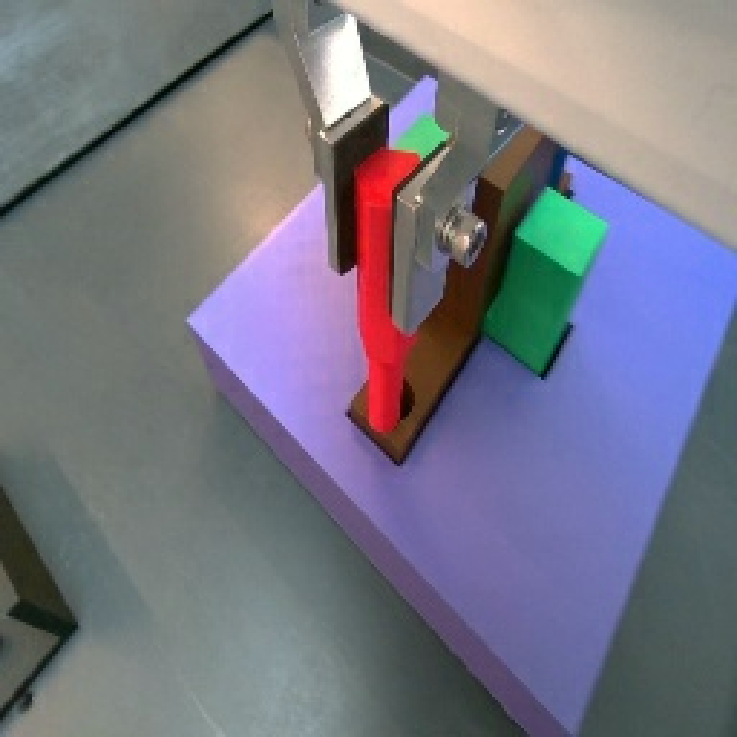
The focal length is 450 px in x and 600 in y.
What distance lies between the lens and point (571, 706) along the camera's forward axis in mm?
167

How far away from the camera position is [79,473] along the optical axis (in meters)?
0.27

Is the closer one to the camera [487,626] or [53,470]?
[487,626]

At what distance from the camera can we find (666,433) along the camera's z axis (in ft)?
0.70

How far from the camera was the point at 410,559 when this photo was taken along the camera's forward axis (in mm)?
191

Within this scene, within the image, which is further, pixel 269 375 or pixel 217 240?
pixel 217 240

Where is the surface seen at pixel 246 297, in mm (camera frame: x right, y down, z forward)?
(-64, -30, 253)

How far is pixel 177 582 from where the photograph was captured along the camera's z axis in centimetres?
24.2

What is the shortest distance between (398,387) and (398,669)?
0.361 feet

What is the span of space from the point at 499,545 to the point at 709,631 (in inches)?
5.09

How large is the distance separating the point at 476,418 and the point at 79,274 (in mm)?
303

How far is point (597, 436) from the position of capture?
0.21m

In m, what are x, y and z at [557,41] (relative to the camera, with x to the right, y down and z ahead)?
(0.028, -0.035, 0.063)

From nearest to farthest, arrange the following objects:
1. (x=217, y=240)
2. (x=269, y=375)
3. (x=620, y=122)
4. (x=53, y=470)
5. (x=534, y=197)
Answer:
(x=620, y=122), (x=534, y=197), (x=269, y=375), (x=53, y=470), (x=217, y=240)

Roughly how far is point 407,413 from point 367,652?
9.3cm

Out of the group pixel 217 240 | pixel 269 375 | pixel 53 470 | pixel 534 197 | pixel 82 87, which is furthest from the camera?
pixel 82 87

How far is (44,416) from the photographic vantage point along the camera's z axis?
28.7 centimetres

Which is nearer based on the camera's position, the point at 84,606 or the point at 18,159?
the point at 84,606

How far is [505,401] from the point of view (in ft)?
0.73

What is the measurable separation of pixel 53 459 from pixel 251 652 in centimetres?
15.6

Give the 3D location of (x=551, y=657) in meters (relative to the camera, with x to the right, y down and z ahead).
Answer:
(0.075, 0.085, 0.174)

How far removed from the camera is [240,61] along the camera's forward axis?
0.45 m

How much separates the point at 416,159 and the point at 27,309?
315mm
